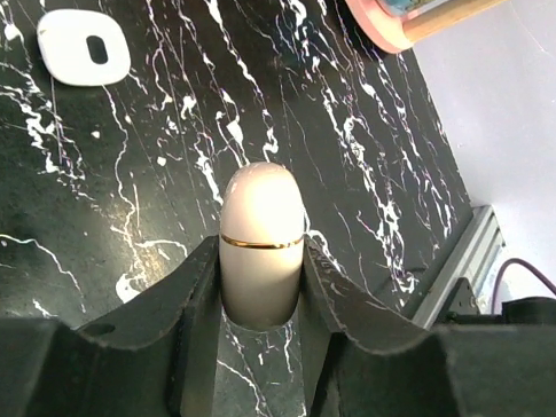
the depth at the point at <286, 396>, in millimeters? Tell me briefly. The point at <286, 396> has a depth from the camera of 357 millimeters.
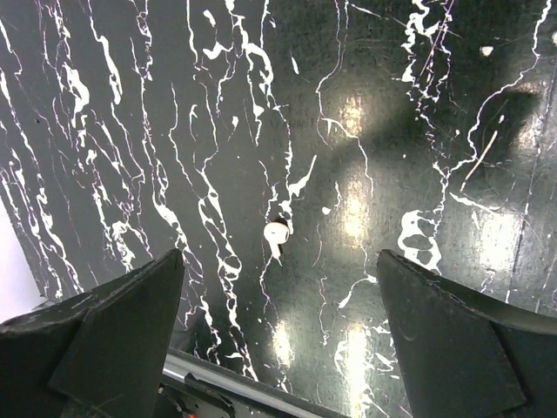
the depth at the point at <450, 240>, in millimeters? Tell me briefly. The point at <450, 240> has a depth from the camera of 204 millimeters.
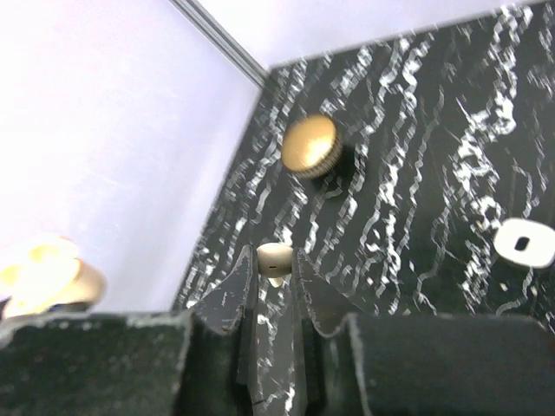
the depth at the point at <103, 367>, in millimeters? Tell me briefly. The point at <103, 367> has a depth from the camera of 31 millimeters.
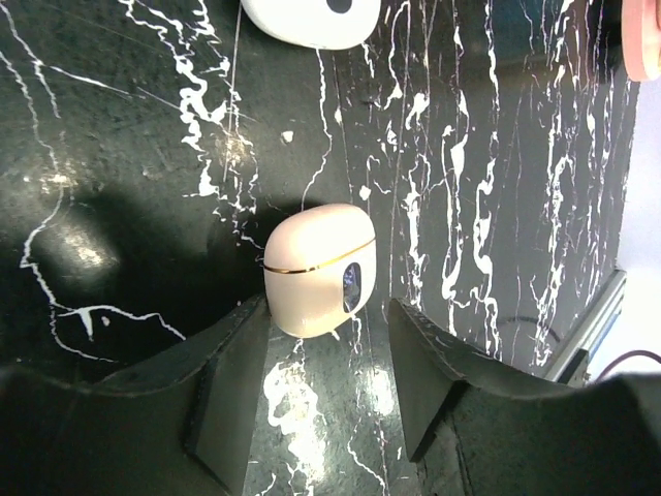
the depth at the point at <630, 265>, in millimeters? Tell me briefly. The point at <630, 265> has a depth from the camera of 642 millimeters.
